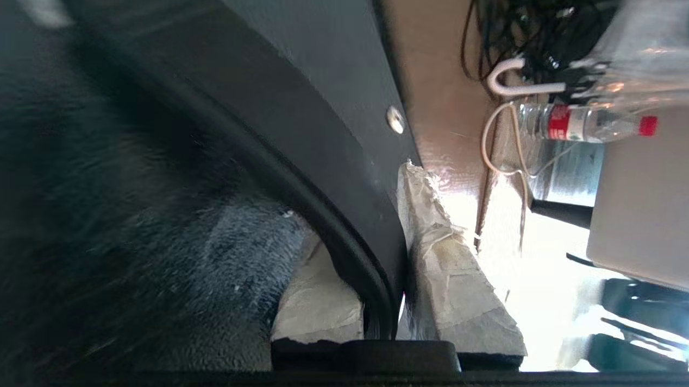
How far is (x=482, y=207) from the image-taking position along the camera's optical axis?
69.2 centimetres

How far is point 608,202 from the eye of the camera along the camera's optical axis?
724 millimetres

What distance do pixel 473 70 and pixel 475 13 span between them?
0.291 feet

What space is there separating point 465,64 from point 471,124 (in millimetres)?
104

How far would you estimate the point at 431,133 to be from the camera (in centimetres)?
54.6

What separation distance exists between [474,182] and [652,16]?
333 millimetres

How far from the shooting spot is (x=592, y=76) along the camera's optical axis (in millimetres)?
523

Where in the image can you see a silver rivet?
(396, 119)

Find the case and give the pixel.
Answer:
(334, 78)

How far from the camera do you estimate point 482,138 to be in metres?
0.65

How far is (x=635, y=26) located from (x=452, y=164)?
30.6 centimetres

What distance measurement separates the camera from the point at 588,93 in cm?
54.1

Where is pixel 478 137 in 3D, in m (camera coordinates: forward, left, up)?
(0.645, -0.246, 0.104)

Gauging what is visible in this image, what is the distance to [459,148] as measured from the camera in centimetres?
60.8

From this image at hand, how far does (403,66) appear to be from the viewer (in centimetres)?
47.9

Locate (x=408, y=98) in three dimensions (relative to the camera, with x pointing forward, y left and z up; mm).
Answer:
(496, -89, 134)
